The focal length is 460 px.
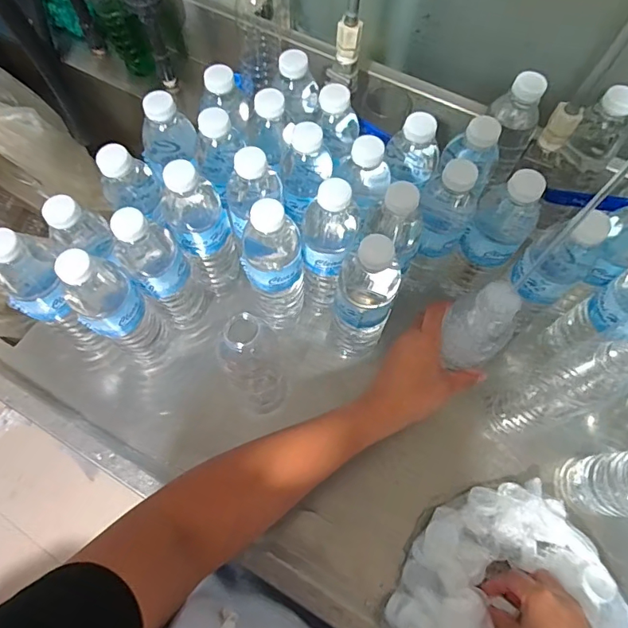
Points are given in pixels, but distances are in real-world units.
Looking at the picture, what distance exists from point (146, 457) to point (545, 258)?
1.577 feet

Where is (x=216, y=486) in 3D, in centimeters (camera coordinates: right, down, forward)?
(-7.8, 13.8, 35.8)

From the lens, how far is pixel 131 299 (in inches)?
17.91

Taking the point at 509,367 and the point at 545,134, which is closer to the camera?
the point at 545,134

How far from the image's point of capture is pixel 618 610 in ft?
1.456

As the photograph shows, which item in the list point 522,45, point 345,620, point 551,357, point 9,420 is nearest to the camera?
point 345,620

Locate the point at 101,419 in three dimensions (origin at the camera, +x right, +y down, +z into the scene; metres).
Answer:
(-0.259, 0.129, 0.544)

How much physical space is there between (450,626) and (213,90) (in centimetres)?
58.2

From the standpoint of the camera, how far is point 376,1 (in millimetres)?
664

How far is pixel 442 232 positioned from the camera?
1.654ft

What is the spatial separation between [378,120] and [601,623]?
0.603 m

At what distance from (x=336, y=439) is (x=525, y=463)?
0.273 metres

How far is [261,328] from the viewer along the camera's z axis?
0.587 meters

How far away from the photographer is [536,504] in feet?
1.535

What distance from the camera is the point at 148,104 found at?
467 mm

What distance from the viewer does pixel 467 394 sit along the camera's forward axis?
56.3 cm

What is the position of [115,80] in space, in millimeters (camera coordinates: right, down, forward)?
(-355, -416, 822)

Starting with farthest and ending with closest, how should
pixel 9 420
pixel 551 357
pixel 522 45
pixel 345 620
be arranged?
1. pixel 9 420
2. pixel 522 45
3. pixel 551 357
4. pixel 345 620

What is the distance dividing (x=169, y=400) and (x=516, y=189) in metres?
0.448

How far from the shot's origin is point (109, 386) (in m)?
0.567

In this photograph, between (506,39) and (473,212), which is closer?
(473,212)

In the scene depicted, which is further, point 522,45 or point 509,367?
point 522,45

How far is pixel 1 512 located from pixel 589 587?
152.6 cm
